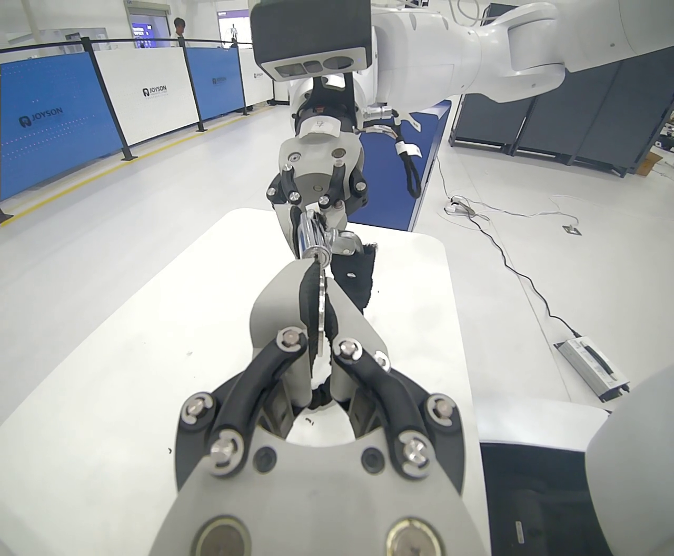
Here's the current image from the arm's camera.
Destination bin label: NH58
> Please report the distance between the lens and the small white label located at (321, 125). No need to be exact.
about 22 centimeters
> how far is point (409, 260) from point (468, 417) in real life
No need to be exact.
about 34 centimeters
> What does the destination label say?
The destination label says NH58.
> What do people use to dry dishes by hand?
A dish towel
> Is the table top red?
No, the table top is white.
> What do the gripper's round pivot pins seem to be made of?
They seem to be made of shiny metal.
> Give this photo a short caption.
Two robot grippers meeting over a white table
